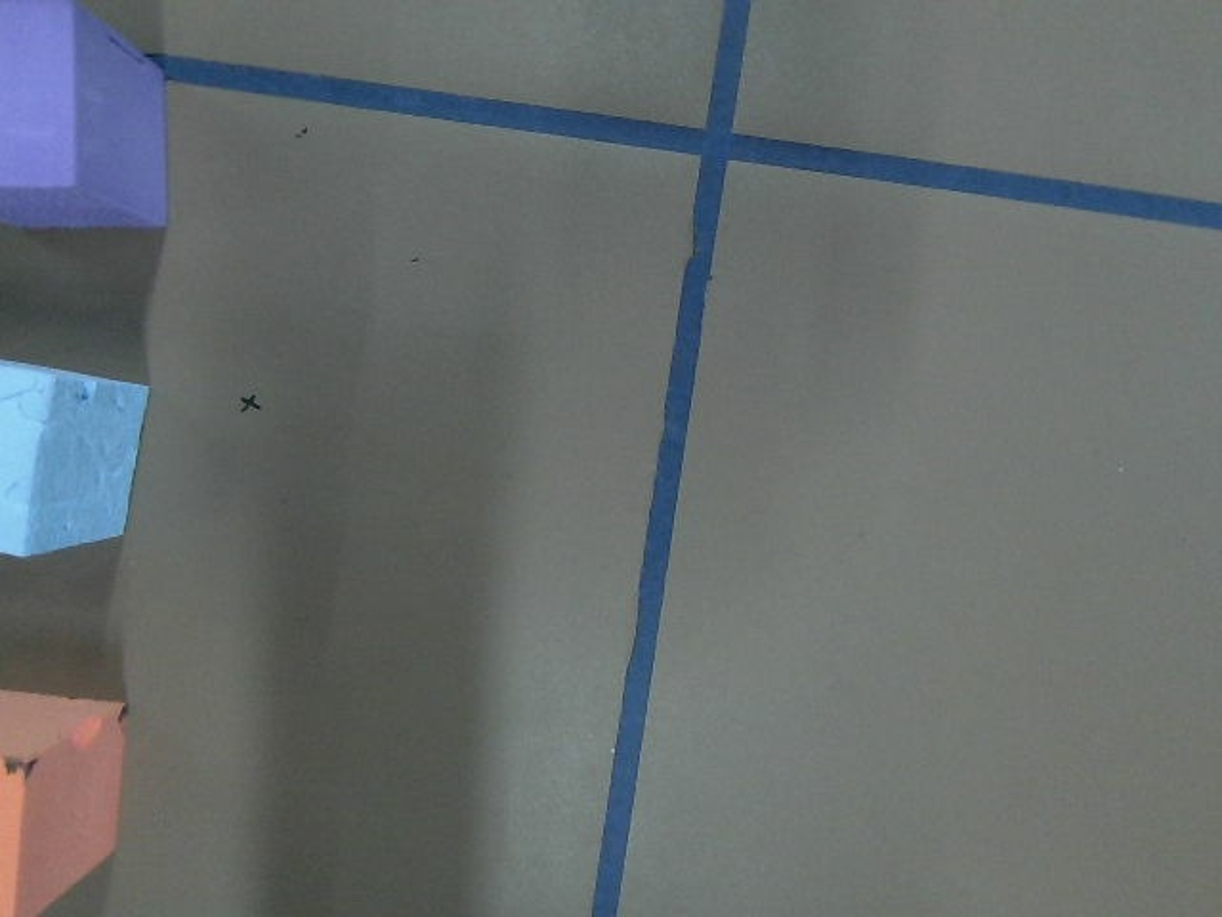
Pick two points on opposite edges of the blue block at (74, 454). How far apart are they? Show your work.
Actual span ≈ 6.2 cm
Opposite edges: (74, 373), (74, 547)
Span in pixels = 547 − 373 = 174 px
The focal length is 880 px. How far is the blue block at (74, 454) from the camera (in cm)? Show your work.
Depth = focal length × actual span ÷ span in pixels = 880 × 6.2 ÷ 174 = 31.4 cm
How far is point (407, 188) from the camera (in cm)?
34.3
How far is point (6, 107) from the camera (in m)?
0.28
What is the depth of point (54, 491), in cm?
29.3
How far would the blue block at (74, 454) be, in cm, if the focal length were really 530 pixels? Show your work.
Depth = focal length × actual span ÷ span in pixels = 530 × 6.2 ÷ 174 = 18.9 cm
